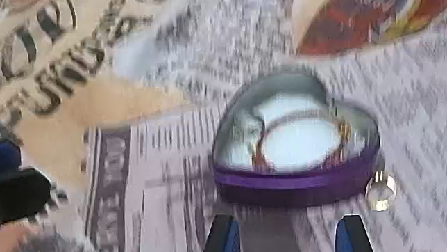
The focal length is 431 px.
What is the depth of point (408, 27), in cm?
37.6
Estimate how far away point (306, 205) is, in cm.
24.4
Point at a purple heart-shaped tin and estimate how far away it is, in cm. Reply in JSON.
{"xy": [295, 183], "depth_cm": 23.4}
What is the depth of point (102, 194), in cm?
27.0
